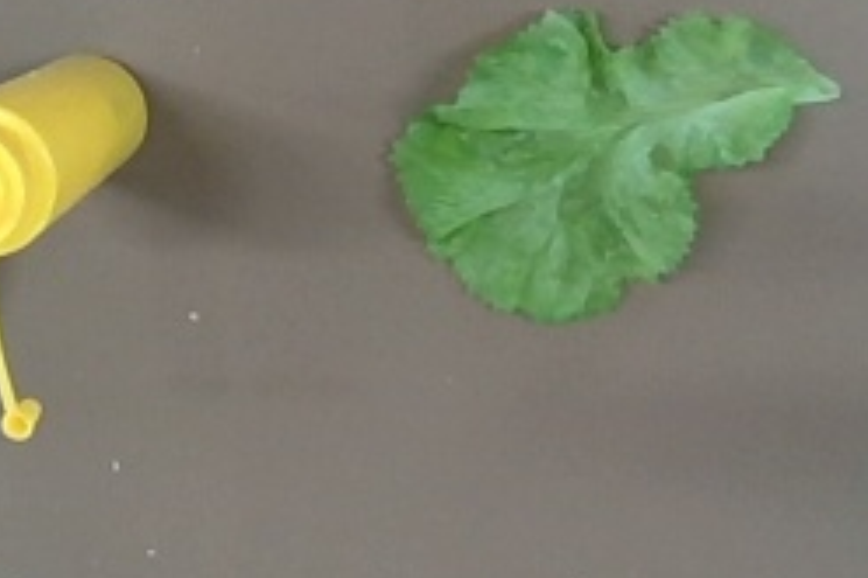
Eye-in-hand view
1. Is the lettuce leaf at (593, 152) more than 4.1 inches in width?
Yes.
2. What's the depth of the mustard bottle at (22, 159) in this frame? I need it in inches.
15.5
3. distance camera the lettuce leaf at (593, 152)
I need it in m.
0.529
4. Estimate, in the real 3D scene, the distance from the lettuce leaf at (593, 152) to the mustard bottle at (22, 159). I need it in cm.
22.7
